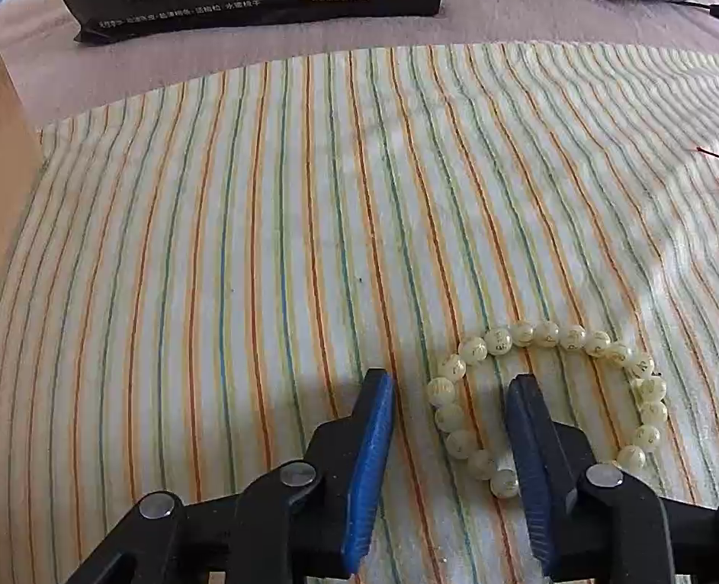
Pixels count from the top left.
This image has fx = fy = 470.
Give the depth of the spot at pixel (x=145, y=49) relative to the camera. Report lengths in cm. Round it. 22 cm
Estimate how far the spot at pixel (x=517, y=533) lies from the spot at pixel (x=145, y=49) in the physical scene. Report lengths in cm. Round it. 28 cm
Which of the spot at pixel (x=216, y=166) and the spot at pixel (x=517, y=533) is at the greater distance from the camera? the spot at pixel (x=216, y=166)
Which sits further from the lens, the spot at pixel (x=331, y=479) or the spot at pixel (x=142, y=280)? the spot at pixel (x=142, y=280)
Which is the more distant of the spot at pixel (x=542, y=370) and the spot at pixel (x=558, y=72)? the spot at pixel (x=558, y=72)
